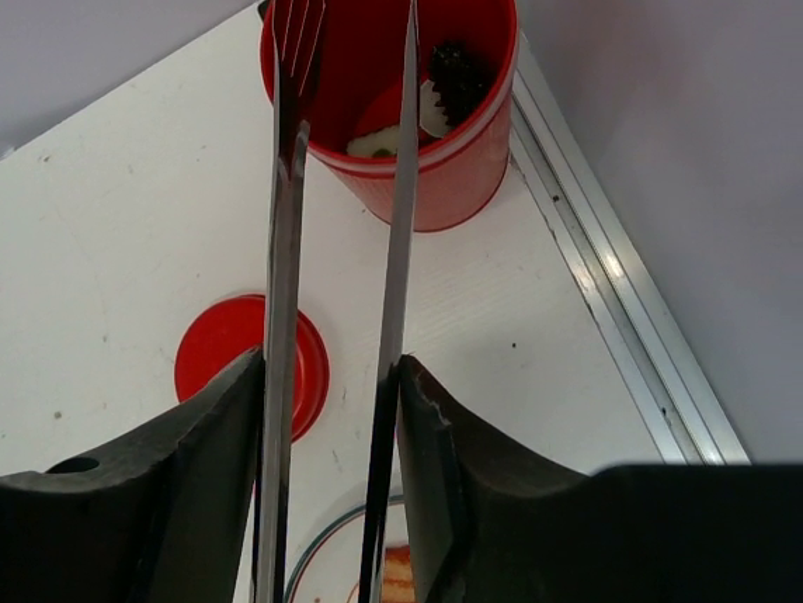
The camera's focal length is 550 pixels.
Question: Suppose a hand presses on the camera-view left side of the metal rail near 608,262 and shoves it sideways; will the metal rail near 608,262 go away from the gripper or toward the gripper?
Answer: away from the gripper

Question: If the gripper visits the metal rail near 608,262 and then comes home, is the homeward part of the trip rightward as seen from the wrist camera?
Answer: no

